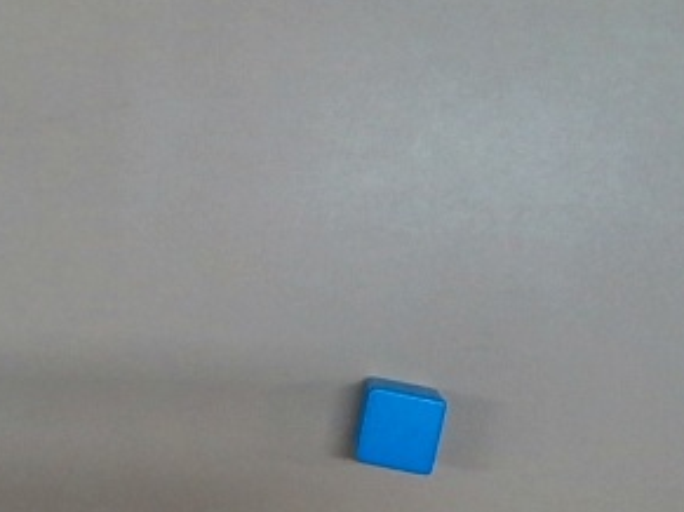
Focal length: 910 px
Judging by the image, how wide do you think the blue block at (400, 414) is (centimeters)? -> Around 5.0 cm
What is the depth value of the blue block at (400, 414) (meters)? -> Around 0.576 m
